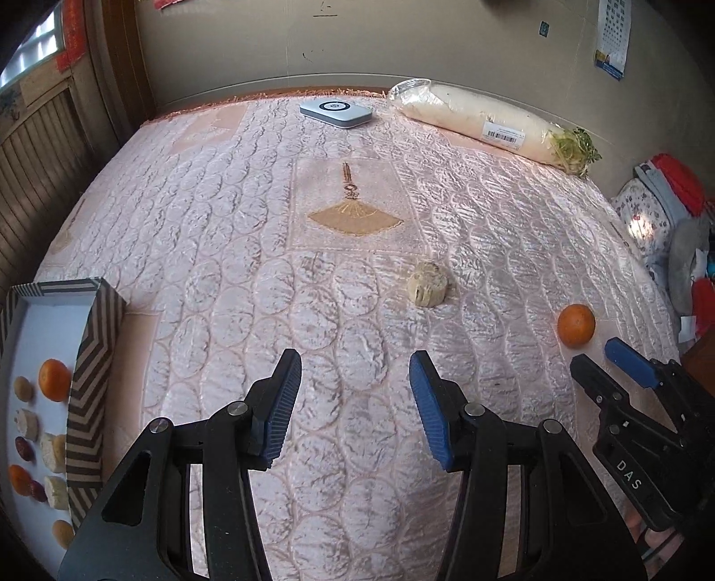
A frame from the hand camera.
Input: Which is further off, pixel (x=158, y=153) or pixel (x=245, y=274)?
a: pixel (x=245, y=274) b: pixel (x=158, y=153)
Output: b: pixel (x=158, y=153)
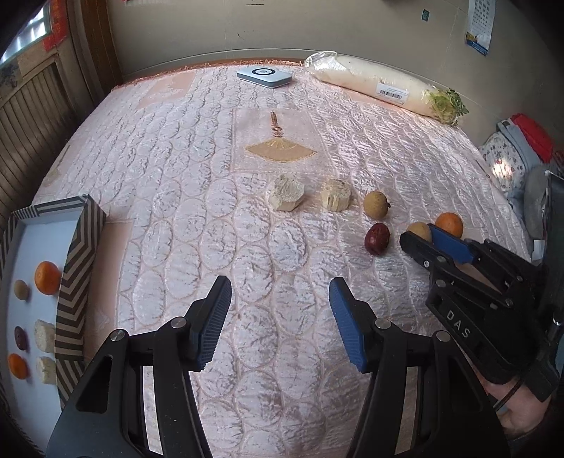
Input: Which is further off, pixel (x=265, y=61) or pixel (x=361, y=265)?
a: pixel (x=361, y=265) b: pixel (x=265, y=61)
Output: b: pixel (x=265, y=61)
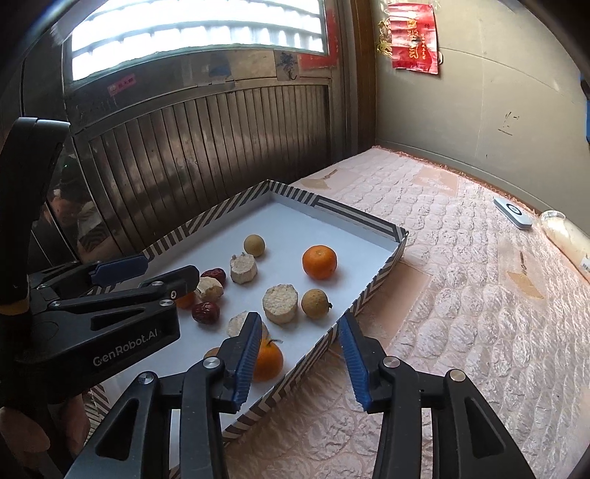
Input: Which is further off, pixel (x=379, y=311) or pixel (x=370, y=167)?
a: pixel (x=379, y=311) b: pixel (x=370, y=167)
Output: b: pixel (x=370, y=167)
